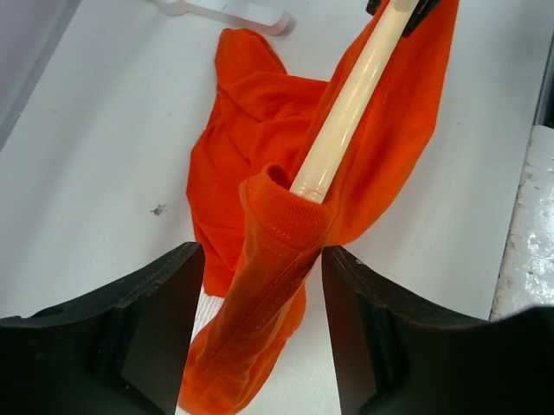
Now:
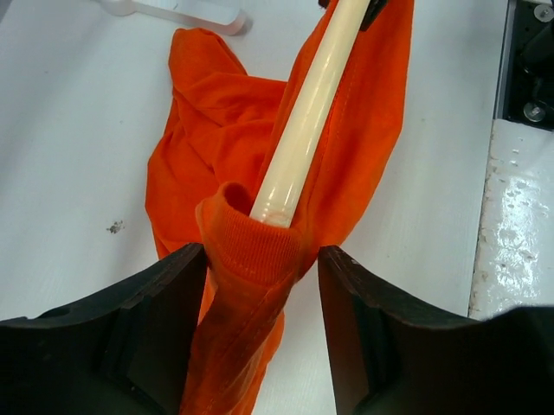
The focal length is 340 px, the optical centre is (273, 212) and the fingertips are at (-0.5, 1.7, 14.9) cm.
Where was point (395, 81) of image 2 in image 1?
[431, 86]
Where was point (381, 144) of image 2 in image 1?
[413, 144]
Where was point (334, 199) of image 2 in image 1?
[364, 189]
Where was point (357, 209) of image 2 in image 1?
[384, 200]
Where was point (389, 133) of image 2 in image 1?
[422, 134]
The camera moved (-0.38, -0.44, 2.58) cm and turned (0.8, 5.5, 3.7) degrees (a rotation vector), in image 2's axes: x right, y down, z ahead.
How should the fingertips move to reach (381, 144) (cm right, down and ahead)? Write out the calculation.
Match in image 1: (413, 144)
Lens distortion: small
Without the rotation = (413, 144) rotated by (-0.8, -5.5, -3.7) degrees = (372, 144)
Shift in x = 372 - 381 = -9 px, too small to triangulate
Depth ≈ 20.7 cm
Right of the camera = (x - centre x) · depth / focal length = (381 - 273) · 20.7 / 340 = 6.6 cm
Down from the camera = (y - centre y) · depth / focal length = (144 - 212) · 20.7 / 340 = -4.1 cm
Offset = (right, down, depth) - fingertips = (6.6, -4.1, 20.7) - (-0.5, 1.7, 14.9) = (7.1, -5.8, 5.8) cm
Would the fingertips close on that exact spot? no
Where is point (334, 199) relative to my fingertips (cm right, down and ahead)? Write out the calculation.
Match in image 1: (364, 189)
Lens distortion: small
Without the rotation = (364, 189) rotated by (-0.8, -5.5, -3.7) degrees = (328, 190)
Shift in y = 190 - 199 = -9 px, too small to triangulate
Depth ≈ 17.9 cm
Right of the camera = (x - centre x) · depth / focal length = (334 - 273) · 17.9 / 340 = 3.2 cm
Down from the camera = (y - centre y) · depth / focal length = (199 - 212) · 17.9 / 340 = -0.7 cm
Offset = (right, down, depth) - fingertips = (3.2, -0.7, 17.9) - (-0.5, 1.7, 14.9) = (3.7, -2.4, 3.0) cm
Would the fingertips close on that exact spot? no
